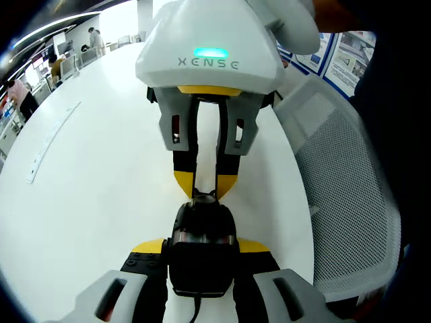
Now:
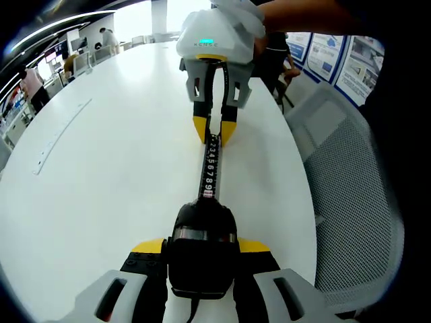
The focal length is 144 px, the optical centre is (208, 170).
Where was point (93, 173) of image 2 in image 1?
[87, 180]
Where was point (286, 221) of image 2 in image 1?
[281, 213]
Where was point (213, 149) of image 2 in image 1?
moved
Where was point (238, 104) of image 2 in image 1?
moved
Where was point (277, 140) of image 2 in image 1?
[267, 134]
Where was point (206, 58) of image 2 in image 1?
moved
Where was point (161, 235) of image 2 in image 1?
[161, 236]
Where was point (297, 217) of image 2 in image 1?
[292, 209]
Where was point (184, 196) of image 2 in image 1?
[178, 195]
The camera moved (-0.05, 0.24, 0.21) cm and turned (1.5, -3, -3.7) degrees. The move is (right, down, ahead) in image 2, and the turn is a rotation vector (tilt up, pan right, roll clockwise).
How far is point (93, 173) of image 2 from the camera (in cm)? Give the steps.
In image 1: (87, 180)
Lens distortion: too large to triangulate
Estimated depth ≈ 17.7 cm
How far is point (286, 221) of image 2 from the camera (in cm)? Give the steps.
In image 1: (281, 213)
Lens distortion: too large to triangulate
Estimated depth ≈ 16.8 cm
